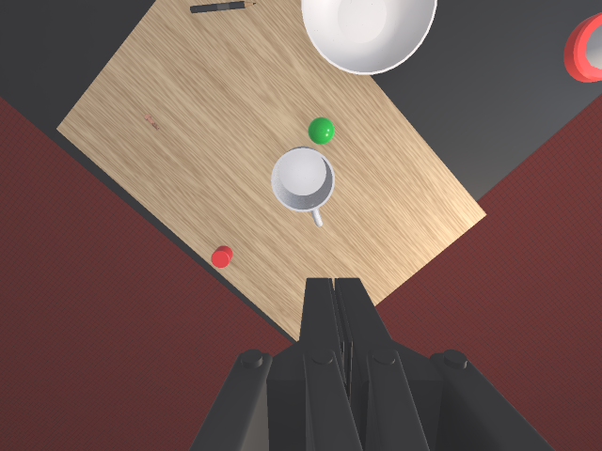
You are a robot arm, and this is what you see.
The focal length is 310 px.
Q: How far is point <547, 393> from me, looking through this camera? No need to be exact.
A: About 61 inches from the camera.
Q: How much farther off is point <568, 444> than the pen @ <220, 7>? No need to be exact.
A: 47 inches more distance.
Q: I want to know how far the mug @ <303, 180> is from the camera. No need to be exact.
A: The camera is 20 inches from the mug @ <303, 180>.
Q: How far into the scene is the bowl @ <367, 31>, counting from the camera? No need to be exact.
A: 18 inches, roughly.
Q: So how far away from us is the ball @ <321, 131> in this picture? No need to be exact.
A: 18 inches, roughly.
